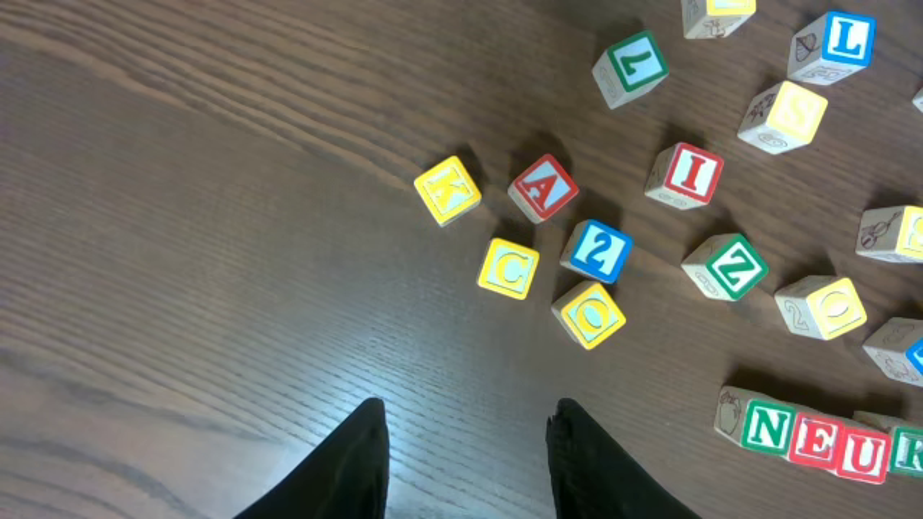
Lining my fingers up with the green-faced cube @ [629, 71] takes a sideways move of 9.8 centimeters to the right.
The TCP, moving up or down in the tool frame to center on the green-faced cube @ [629, 71], needs to go 5.1 centimeters up.
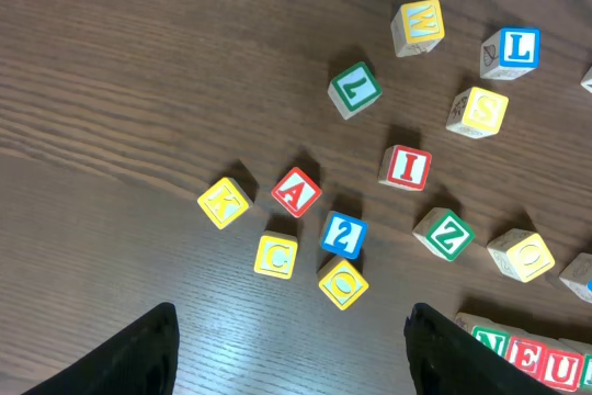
Lining my fingers up with the green-faced cube @ [354, 87] takes a sideways move of 5.0 centimeters to the right.
The TCP, moving up or down in the tool frame to center on the green-faced cube @ [354, 87], needs to go 2.8 centimeters up.
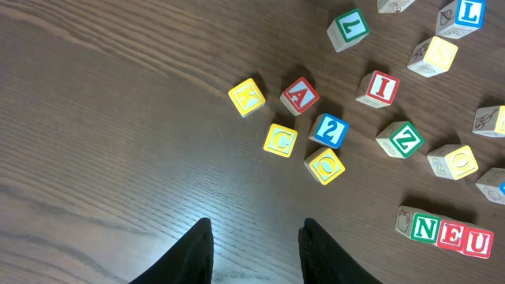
Lining my fingers up with the yellow block @ [246, 95] takes a sideways move of 0.8 centimeters to the left.
